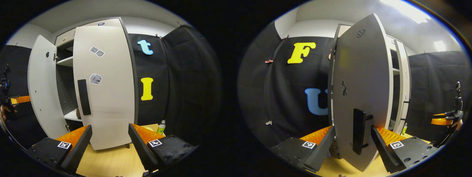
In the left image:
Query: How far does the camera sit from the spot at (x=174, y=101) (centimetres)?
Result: 80.7
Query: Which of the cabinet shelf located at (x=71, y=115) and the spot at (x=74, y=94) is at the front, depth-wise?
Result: cabinet shelf located at (x=71, y=115)
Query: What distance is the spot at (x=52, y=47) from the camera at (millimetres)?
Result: 350
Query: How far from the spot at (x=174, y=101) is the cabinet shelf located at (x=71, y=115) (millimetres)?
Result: 1134
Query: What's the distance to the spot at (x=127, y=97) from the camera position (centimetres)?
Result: 30.9
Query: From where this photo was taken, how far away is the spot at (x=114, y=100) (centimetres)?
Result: 29.8
